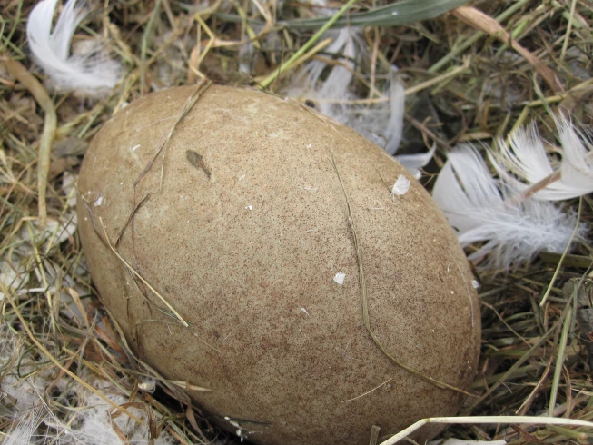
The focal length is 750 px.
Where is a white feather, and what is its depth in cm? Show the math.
Position in the image: (498, 213)
Endpoints: (438, 177), (563, 252)
Apparent size = √((563 − 438)² + (252 − 177)²) = 146 px
Actual size ≈ 4.0 cm
Depth = focal length × actual size ÷ apparent size = 750 × 4.0 ÷ 146 = 20.5 cm
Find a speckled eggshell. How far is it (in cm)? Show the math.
Position in the image: (277, 268)
Endpoints: (100, 132), (457, 410)
Apparent size = √((457 − 100)² + (410 − 132)²) = 452 px
Actual size ≈ 10.3 cm
Depth = focal length × actual size ÷ apparent size = 750 × 10.3 ÷ 452 = 17.1 cm
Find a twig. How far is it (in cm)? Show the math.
Position in the image: (367, 307)
Endpoints: (331, 158), (438, 387)
Apparent size = √((438 − 331)² + (387 − 158)²) = 253 px
Actual size ≈ 5.5 cm
Depth = focal length × actual size ÷ apparent size = 750 × 5.5 ÷ 253 = 16.3 cm
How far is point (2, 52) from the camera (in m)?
0.223
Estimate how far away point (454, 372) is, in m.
0.175
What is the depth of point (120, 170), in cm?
17.8
